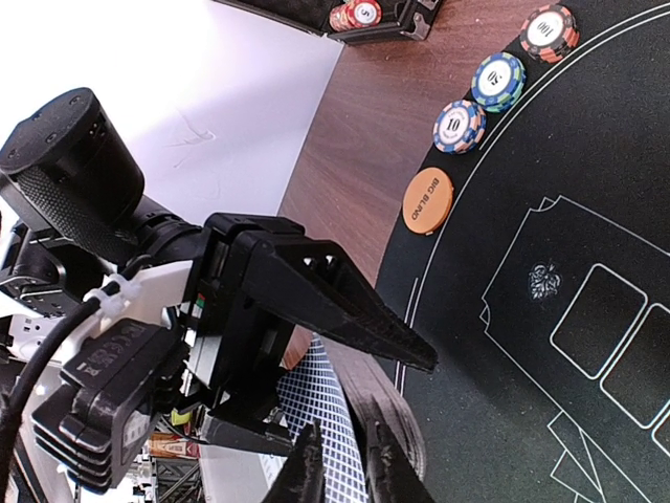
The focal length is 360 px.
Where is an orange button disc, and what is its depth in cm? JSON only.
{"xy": [429, 194], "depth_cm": 24.6}
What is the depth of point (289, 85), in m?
0.50
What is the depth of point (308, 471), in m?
0.07
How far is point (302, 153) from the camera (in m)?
0.51
